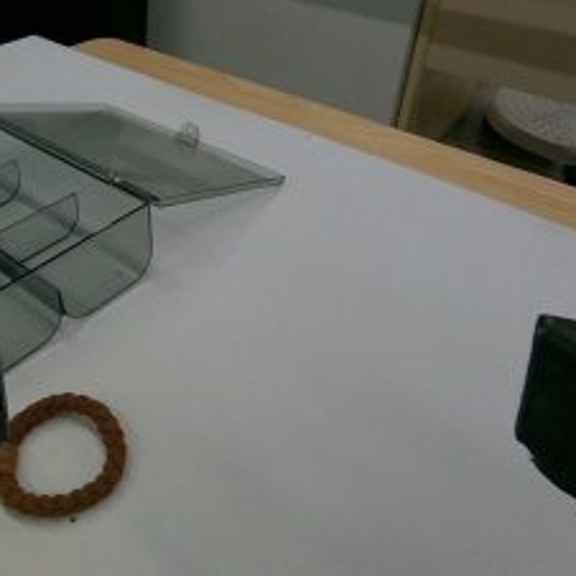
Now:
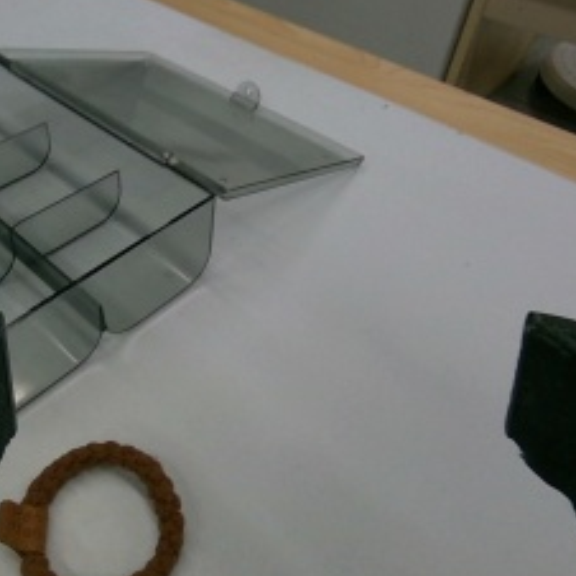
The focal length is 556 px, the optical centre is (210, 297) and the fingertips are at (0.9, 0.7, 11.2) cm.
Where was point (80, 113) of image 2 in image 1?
[42, 148]
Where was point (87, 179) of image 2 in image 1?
[50, 202]
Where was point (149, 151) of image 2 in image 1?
[97, 173]
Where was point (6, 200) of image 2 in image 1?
out of view
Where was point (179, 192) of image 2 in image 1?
[123, 204]
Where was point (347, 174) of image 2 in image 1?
[272, 191]
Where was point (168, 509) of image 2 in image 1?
[113, 438]
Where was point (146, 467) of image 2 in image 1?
[96, 409]
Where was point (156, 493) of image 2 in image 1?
[104, 427]
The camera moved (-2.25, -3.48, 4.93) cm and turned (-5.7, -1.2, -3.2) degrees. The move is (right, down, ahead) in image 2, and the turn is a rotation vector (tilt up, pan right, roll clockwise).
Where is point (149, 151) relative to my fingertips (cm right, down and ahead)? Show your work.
Match in image 1: (97, 173)
Lens distortion: small
With the camera's turn undone = (97, 173) rotated by (5.7, 1.2, 3.2) degrees = (115, 108)
Parallax in y = 108 - 151 = -43 px
Pixels from centre = 108 - 297 = -189 px
Depth = (focal length × move down - pixels from centre × move ahead) / parallax = (556 × (-3.48) - (-189) × 4.93) / (-43) = (-1934.88 - (-931.77)) / (-43) = -1003.11 / (-43) = 23.3 cm
Right of the camera = (x - centre x) × depth / focal length = (149 - 210) × 23.3 / 556 = -2.6 cm
Down from the camera = (y - centre y) × depth / focal length = (151 - 297) × 23.3 / 556 = -6.1 cm
From the fingertips = (right, down, depth) - fingertips = (-2.6, -6.1, 23.3) - (0.9, 0.7, 11.2) = (-3.5, -6.8, 12.1) cm
If I closed now, would that point be between the fingertips? no
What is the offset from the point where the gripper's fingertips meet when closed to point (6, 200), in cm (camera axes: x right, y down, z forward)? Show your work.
Match in image 1: out of view, so can't triangulate
Depth by eye ≈ 28.0 cm
Right of the camera = (x - centre x) × depth / focal length = (6 - 210) × 28.0 / 556 = -10.3 cm
Down from the camera = (y - centre y) × depth / focal length = (200 - 297) × 28.0 / 556 = -4.9 cm
From the fingertips = (right, down, depth) - fingertips = (-10.3, -4.9, 28.0) - (0.9, 0.7, 11.2) = (-11.2, -5.6, 16.8) cm
If I closed now, would that point be between the fingertips? no
